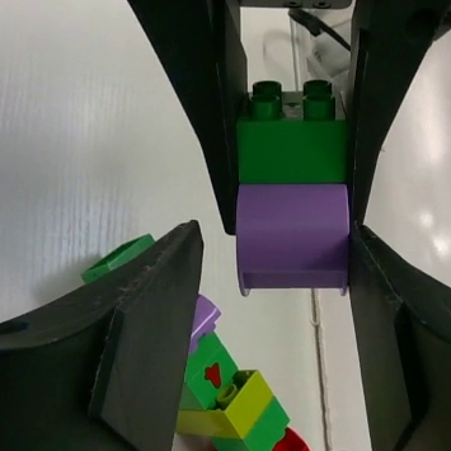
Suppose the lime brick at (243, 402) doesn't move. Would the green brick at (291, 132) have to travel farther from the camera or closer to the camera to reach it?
Farther

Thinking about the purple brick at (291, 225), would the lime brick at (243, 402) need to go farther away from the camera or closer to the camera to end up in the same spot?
Closer

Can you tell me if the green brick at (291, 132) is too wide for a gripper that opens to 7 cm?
No

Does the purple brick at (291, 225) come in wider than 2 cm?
Yes

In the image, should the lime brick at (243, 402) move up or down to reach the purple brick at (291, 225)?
Up

